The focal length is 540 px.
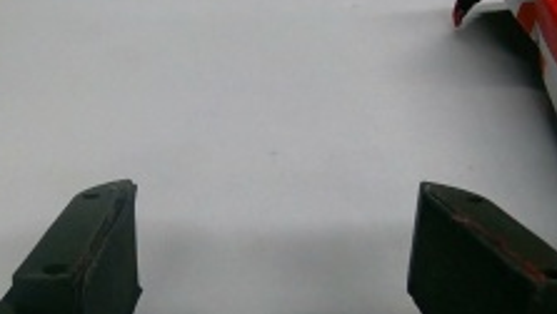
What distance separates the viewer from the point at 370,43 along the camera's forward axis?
0.581 ft

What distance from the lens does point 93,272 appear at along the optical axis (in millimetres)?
70

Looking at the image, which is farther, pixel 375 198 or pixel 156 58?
pixel 156 58

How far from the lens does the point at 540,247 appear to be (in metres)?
0.076

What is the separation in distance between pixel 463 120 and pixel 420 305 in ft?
0.237

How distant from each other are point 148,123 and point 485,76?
0.330 ft

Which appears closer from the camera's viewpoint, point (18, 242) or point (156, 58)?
point (18, 242)

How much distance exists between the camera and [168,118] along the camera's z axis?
154mm

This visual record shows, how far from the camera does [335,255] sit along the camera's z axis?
0.129 metres

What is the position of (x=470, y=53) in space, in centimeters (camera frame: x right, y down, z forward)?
(5.8, -3.2, 17.6)

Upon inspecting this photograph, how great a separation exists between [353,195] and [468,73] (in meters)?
0.059

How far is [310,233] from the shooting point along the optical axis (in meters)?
0.132

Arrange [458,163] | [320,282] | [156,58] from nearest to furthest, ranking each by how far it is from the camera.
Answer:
[320,282]
[458,163]
[156,58]

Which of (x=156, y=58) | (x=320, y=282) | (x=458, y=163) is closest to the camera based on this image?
(x=320, y=282)

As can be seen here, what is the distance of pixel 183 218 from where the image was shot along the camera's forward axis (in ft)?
0.437

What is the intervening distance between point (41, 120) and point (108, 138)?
0.071ft

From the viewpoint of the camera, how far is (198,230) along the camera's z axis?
0.131 m

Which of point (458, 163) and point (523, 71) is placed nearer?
point (458, 163)

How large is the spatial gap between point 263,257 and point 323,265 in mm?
14

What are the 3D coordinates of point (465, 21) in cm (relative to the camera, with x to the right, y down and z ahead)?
(5.9, -4.3, 18.2)

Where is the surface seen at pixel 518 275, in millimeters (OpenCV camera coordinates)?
(30, 15, 71)

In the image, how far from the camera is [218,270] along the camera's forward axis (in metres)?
0.125
